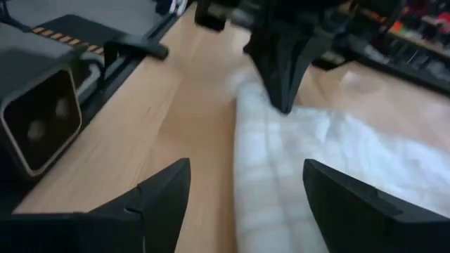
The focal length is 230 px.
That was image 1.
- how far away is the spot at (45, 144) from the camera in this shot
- Approx. 11.0 cm.
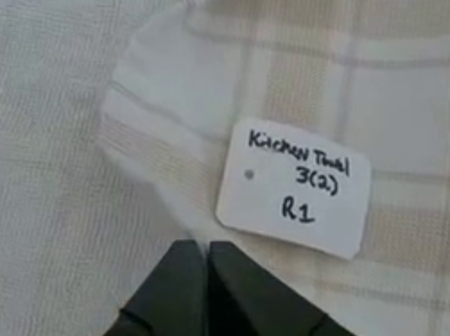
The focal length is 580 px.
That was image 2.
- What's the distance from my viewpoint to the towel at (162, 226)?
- Approx. 18.7 cm.
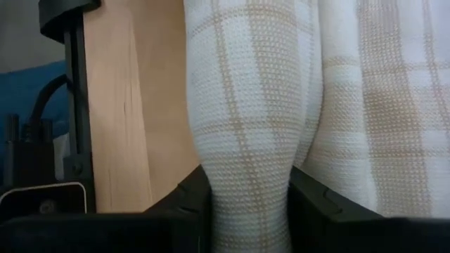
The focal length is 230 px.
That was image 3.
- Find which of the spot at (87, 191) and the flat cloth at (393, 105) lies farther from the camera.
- The spot at (87, 191).
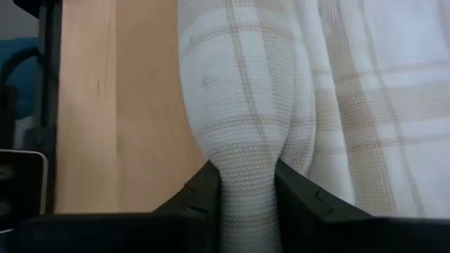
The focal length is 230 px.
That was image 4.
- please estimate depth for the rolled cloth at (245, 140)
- Approx. 8.7 cm.
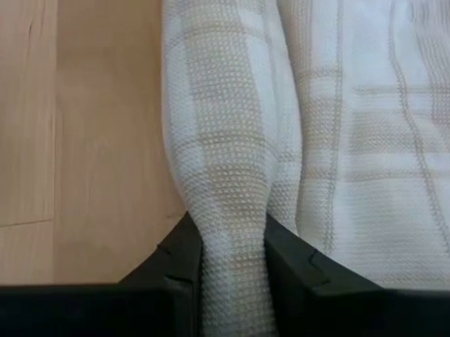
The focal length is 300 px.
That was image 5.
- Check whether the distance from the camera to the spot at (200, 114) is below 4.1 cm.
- No.
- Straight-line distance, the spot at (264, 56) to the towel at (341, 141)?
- Approx. 4.3 cm.
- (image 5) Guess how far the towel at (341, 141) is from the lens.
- Approx. 11.8 cm.
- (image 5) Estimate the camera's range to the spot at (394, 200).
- Approx. 11.3 cm.
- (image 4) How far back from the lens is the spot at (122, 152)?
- Approx. 12.7 cm.
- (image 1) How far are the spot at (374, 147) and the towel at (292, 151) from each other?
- Approx. 11.2 cm.
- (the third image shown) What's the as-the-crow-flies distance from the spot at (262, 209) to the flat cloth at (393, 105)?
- Approx. 6.7 cm.
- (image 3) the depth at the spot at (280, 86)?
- Approx. 7.0 cm.
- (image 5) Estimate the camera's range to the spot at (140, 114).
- Approx. 11.4 cm.
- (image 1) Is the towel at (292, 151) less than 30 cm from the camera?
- Yes.
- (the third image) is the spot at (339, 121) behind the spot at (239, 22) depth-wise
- Yes.
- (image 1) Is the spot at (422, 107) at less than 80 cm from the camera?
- Yes.
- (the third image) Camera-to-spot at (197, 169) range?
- Approx. 9.1 cm.
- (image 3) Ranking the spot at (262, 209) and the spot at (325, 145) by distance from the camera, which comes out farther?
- The spot at (325, 145).
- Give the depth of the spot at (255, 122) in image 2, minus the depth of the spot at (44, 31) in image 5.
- 6.8 cm.
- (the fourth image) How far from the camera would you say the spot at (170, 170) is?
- Approx. 12.1 cm.
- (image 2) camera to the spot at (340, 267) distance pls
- Approx. 18.6 cm.
